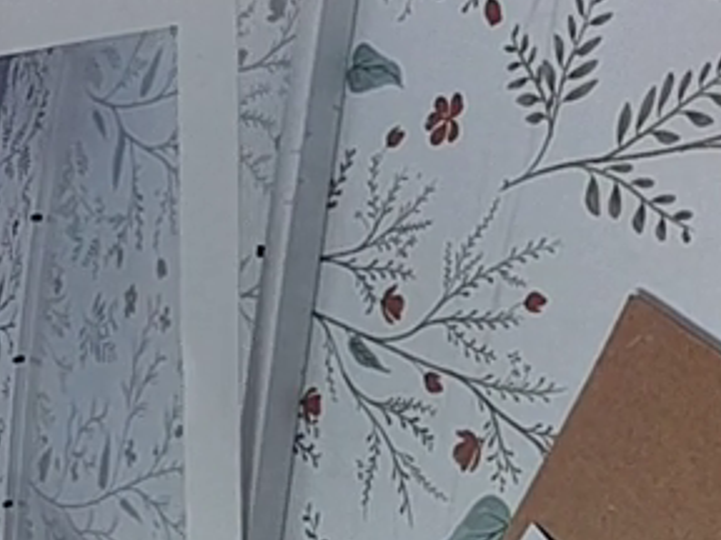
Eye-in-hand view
what's the gap in depth from the spot at pixel (486,491) to the spot at pixel (211,341)
0.050 m
What depth does the camera see the spot at pixel (289,86) at?
0.314 m
how far apart the spot at pixel (627,378) and the spot at pixel (211,341)
0.141 m
what depth is the spot at pixel (682,11) at
0.196 m
quick check: the spot at pixel (569,13) or the spot at pixel (226,101) closer to cam?
The spot at pixel (569,13)
How far does the spot at pixel (627,378) lie from the point of view of this shot?
0.196 m
